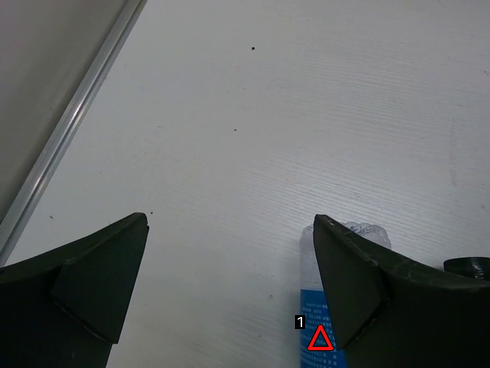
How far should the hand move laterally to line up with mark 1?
right 5.6cm
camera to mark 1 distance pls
18.5cm
